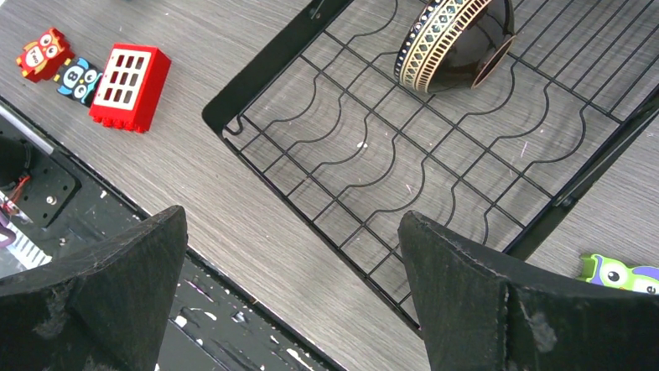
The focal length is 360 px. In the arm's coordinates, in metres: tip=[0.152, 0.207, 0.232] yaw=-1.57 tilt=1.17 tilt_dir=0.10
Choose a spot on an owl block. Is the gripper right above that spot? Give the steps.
Owl block: pixel (77, 77)
Spot straight below the gripper: (343, 252)
Gap right in the image ≈ -0.331 m
Gap up in the image ≈ 0.222 m
Image right, in the arm's axes = (cos(yaw), sin(yaw)) = (cos(-1.57), sin(-1.57)) = (0.001, -1.000)
Image up, in the arm's axes = (-sin(yaw), cos(yaw)) = (1.000, 0.001)
Move = gap right × image right + gap up × image up = -0.331 × (0.001, -1.000) + 0.222 × (1.000, 0.001) = (0.222, 0.331) m
Goal = tip + move = (0.152, 0.207) + (0.222, 0.331) = (0.374, 0.538) m
Distance to move = √(0.222² + 0.331²) = 0.399 m
Lined up (within 0.02 m)? 0.399 ≥ 0.02, so no
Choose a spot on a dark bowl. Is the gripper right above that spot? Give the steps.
Dark bowl: pixel (458, 43)
Spot straight below the gripper: (343, 252)
Gap right in the image ≈ 0.102 m
Gap up in the image ≈ 0.149 m
Image right, in the arm's axes = (cos(yaw), sin(yaw)) = (cos(-1.57), sin(-1.57)) = (0.001, -1.000)
Image up, in the arm's axes = (-sin(yaw), cos(yaw)) = (1.000, 0.001)
Move = gap right × image right + gap up × image up = 0.102 × (0.001, -1.000) + 0.149 × (1.000, 0.001) = (0.149, -0.102) m
Goal = tip + move = (0.152, 0.207) + (0.149, -0.102) = (0.301, 0.105) m
Distance to move = √(0.149² + (-0.102)²) = 0.181 m
Lined up (within 0.02 m)? 0.181 ≥ 0.02, so no
